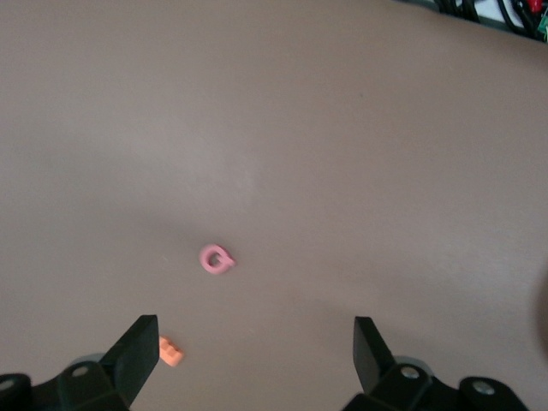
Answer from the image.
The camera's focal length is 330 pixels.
depth to the pink letter @ (216,259) = 399 millimeters
Euclidean the orange letter @ (170,352)–pixel (321,136) = 313 millimeters
measured distance pixel (504,331) to the pink letter @ (216,259) = 333 millimeters
distant one of pixel (75,373), pixel (30,243) = Pixel (30,243)
